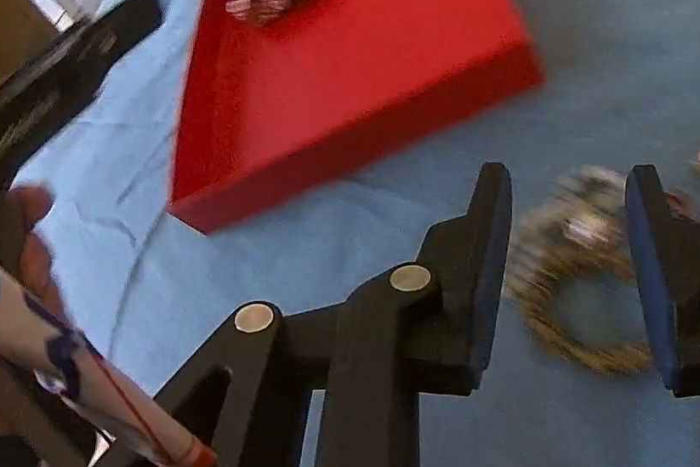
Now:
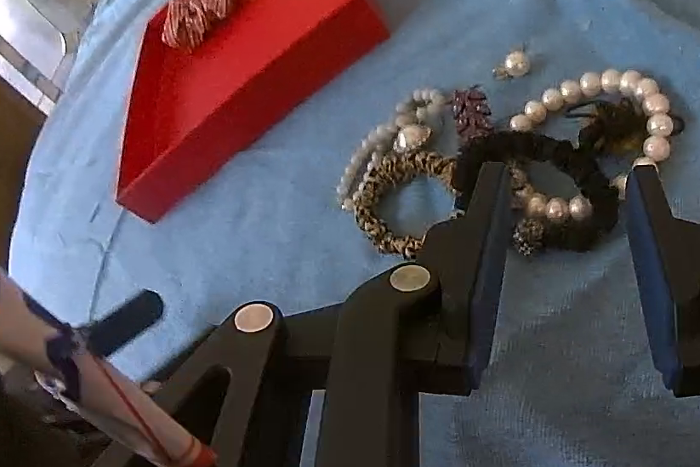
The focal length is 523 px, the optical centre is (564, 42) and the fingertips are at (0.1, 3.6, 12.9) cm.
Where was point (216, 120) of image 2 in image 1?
[317, 147]
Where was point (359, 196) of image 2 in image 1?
[526, 287]
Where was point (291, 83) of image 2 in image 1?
[414, 116]
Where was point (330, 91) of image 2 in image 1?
[463, 134]
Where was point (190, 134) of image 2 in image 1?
[279, 157]
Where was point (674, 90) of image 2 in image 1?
out of view
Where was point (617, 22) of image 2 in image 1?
out of view
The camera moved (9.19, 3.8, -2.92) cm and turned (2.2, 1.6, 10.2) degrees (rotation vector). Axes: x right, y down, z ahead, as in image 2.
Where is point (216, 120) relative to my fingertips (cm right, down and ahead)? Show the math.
Match in image 1: (317, 147)
Lens distortion: too large to triangulate
Depth by eye ≈ 26.3 cm
Right of the camera ≈ -21.1 cm
Down from the camera ≈ 4.7 cm
From the fingertips = (right, down, depth) - fingertips = (-21.1, 4.7, 26.3) - (0.1, 3.6, 12.9) = (-21.2, 1.1, 13.4) cm
Between the fingers? no
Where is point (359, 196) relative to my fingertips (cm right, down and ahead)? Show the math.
Match in image 1: (526, 287)
Lens distortion: too large to triangulate
Depth by eye ≈ 22.1 cm
Right of the camera ≈ -9.5 cm
Down from the camera ≈ 7.1 cm
From the fingertips = (right, down, depth) - fingertips = (-9.5, 7.1, 22.1) - (0.1, 3.6, 12.9) = (-9.6, 3.5, 9.2) cm
Between the fingers? no
